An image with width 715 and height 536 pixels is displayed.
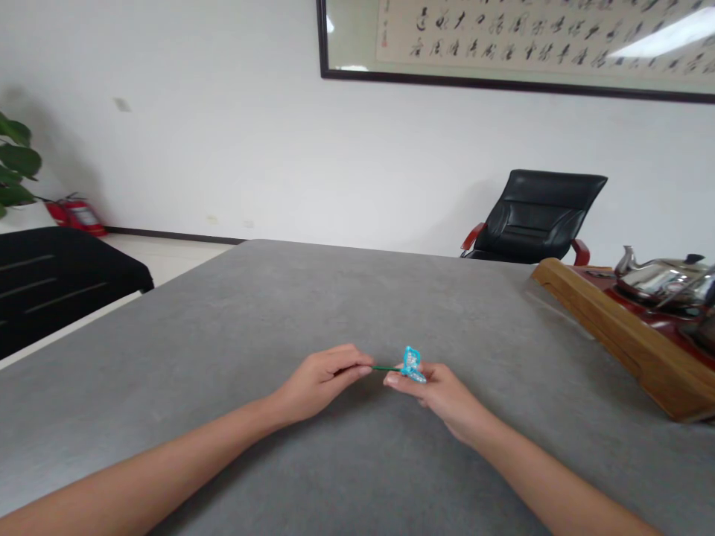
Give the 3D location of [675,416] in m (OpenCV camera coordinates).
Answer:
(0.440, 0.272, 0.267)

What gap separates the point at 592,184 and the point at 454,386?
5.781 ft

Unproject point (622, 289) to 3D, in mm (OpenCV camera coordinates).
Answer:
(623, 67, 467)

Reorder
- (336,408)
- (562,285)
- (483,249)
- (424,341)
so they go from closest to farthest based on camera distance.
(336,408)
(424,341)
(562,285)
(483,249)

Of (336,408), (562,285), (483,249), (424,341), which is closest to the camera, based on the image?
(336,408)

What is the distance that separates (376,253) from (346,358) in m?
0.570

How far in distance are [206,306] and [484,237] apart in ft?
5.290

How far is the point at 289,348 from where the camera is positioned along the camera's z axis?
396 millimetres

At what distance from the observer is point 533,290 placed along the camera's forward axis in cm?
56.2

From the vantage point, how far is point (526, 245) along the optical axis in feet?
4.539

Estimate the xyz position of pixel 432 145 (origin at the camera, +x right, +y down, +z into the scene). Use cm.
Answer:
(64.6, -135.9, 185.7)

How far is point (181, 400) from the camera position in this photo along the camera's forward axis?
33.4 cm

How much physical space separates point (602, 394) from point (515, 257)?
1317mm

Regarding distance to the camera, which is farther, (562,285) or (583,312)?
(562,285)

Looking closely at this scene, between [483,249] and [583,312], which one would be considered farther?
[483,249]

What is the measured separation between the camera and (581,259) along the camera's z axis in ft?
3.459

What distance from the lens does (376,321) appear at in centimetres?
45.4

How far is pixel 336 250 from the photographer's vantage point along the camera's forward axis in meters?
0.824

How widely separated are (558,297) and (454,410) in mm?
513

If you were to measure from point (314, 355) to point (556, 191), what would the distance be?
5.807 feet

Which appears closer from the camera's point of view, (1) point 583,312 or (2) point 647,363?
(2) point 647,363

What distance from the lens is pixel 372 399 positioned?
31.3 centimetres

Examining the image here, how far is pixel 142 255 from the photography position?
257.5 cm
